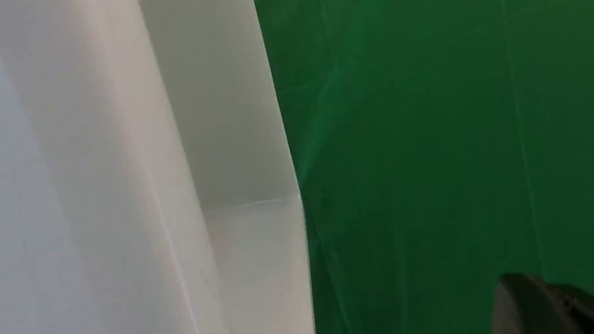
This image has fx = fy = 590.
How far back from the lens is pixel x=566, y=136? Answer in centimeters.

The z-distance from the camera to pixel x=566, y=136 is 64.4cm.

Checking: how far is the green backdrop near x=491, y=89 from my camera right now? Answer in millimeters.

In camera coordinates, the green backdrop near x=491, y=89 has a depth of 634mm.

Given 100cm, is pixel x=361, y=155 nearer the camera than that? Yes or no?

Yes.

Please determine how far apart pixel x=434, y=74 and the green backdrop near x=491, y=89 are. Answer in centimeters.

Pixel x=434, y=74 and the green backdrop near x=491, y=89 are 6.5cm apart.

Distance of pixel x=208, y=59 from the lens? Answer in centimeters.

The range from the camera to pixel x=208, y=59 is 58.2cm.

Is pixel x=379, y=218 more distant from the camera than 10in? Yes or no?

Yes.

